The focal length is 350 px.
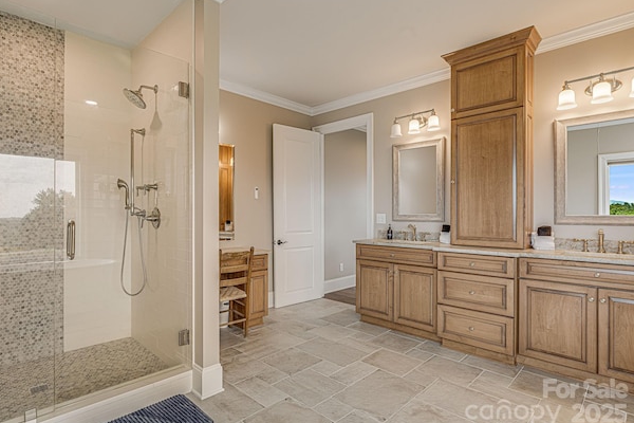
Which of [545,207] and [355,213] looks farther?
[355,213]

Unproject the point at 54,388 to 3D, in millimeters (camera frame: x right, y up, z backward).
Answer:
(-1584, -1068, -2056)

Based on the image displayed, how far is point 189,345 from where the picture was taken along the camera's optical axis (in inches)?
98.7

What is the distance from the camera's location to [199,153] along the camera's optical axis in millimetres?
2467

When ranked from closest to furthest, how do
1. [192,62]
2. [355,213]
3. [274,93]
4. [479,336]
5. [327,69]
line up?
[192,62] → [479,336] → [327,69] → [274,93] → [355,213]

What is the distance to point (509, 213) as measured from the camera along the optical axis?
304 centimetres

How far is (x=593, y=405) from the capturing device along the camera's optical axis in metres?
2.26

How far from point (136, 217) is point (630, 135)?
4.13 m

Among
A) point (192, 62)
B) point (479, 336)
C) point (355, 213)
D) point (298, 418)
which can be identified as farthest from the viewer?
point (355, 213)

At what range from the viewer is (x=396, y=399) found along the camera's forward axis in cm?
234

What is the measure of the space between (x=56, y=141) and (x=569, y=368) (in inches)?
169

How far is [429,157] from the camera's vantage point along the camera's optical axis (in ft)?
13.4

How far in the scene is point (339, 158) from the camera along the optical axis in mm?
5740

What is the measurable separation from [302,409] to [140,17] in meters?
3.23

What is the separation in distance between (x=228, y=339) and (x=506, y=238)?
2.80 metres

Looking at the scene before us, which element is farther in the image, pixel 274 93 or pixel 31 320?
pixel 274 93

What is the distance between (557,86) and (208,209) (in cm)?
322

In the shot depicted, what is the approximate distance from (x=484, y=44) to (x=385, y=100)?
146 centimetres

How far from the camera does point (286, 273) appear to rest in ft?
15.6

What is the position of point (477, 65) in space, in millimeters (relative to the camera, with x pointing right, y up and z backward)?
(1504, 1375, -3276)

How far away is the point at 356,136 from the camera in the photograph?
19.9ft

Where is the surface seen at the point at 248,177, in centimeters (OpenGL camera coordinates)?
(-89, 45, -449)

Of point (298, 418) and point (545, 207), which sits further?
point (545, 207)
